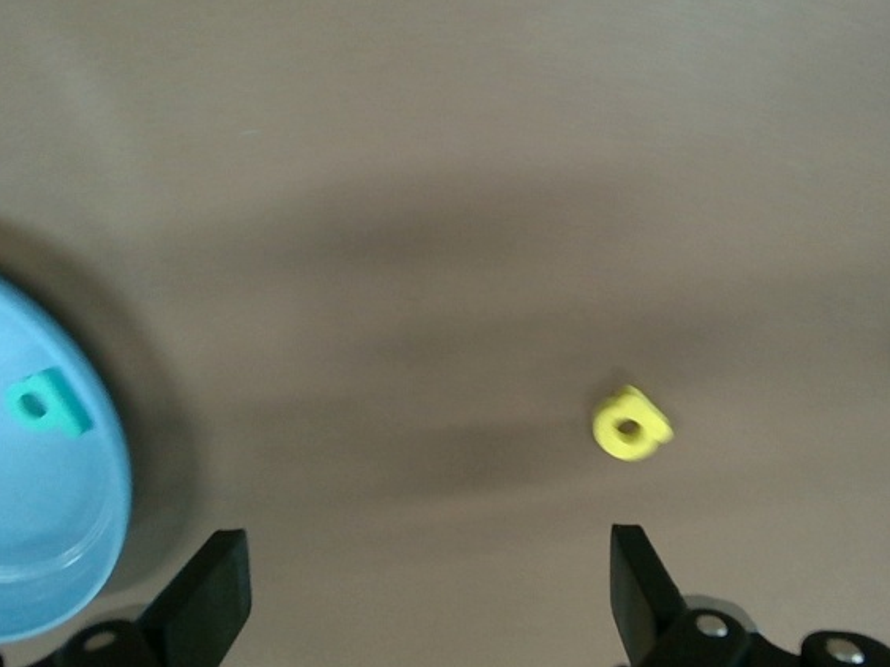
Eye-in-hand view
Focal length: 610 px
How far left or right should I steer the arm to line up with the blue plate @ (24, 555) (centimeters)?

20.2 centimeters to the left

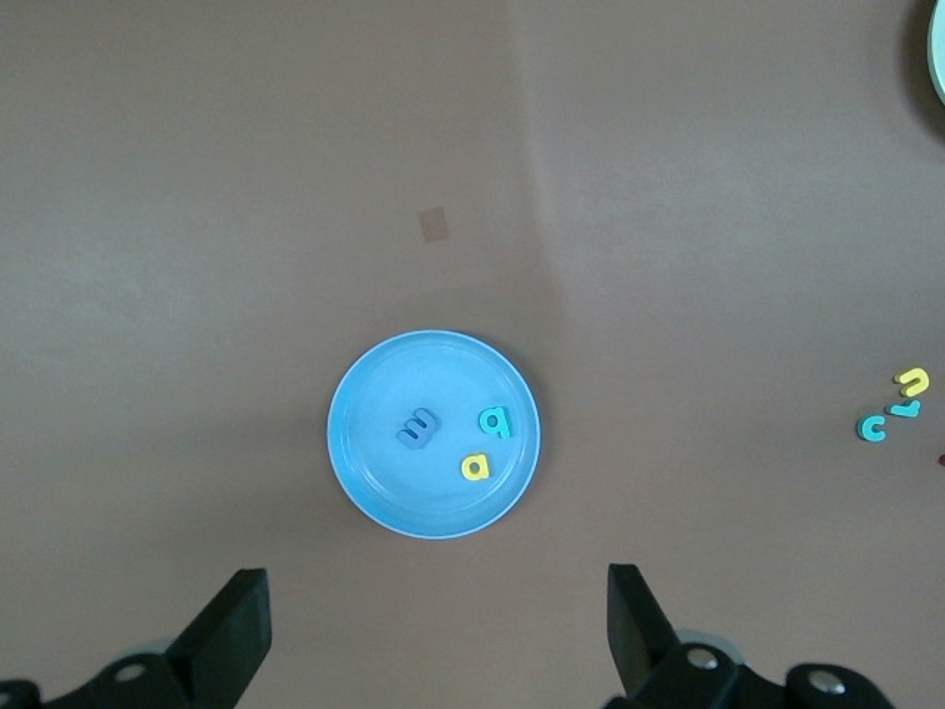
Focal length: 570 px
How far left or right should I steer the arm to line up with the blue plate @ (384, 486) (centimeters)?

8.0 centimeters to the left

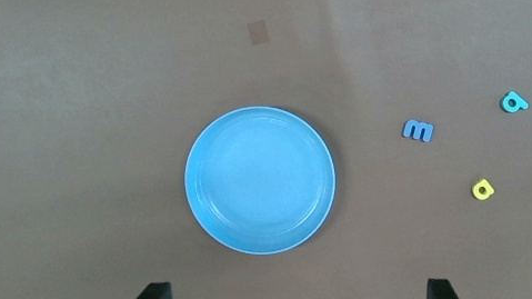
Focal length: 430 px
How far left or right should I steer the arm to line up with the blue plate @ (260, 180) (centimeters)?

8.3 centimeters to the left

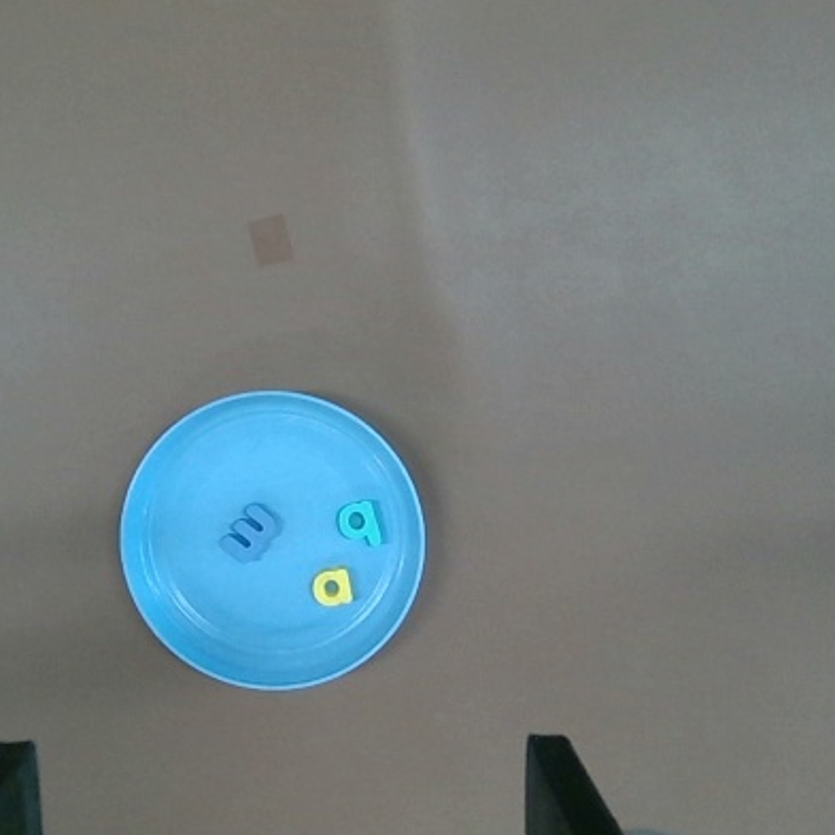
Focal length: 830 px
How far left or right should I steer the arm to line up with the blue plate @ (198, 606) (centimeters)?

8.5 centimeters to the left

